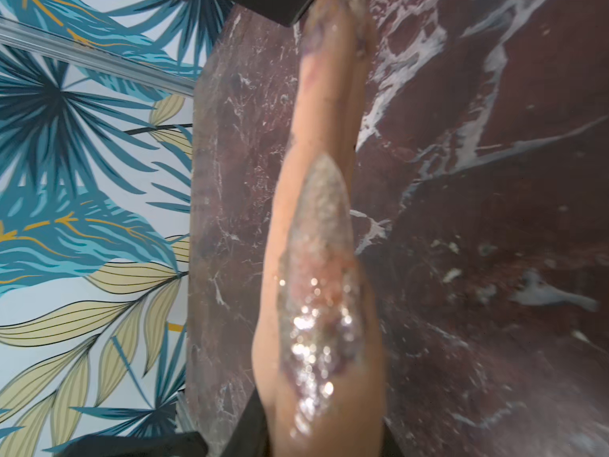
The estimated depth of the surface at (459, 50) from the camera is 14 centimetres.
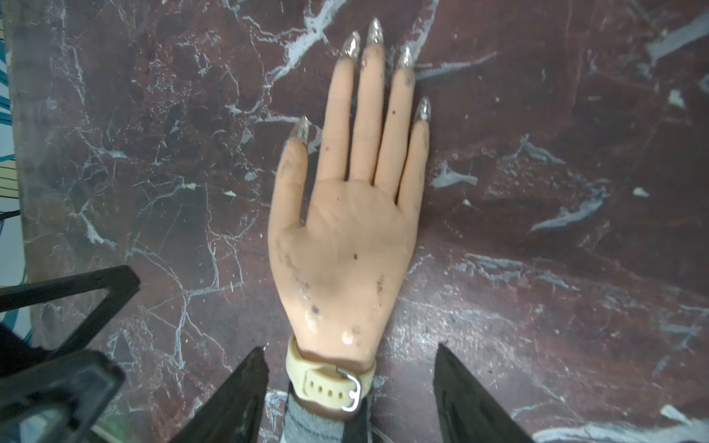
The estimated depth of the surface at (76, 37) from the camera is 30 centimetres.
